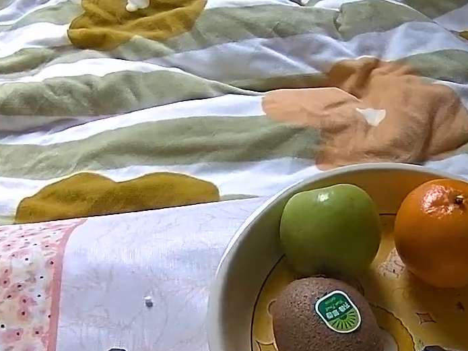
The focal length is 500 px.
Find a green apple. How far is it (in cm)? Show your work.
Pixel: (328, 231)
Edge pixels: (279, 230), (380, 230)
Size in the image = 380 - 279 = 101 px
True size ≈ 5.3 cm
Distance from the camera = focal length * true size / size in the image = 500 * 5.3 / 101 = 26.2 cm
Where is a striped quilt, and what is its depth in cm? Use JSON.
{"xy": [164, 79], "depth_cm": 70.4}
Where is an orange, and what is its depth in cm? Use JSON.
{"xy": [448, 228], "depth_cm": 24.8}
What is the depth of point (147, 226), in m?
0.33
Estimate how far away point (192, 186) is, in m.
0.58
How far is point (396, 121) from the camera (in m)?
0.64
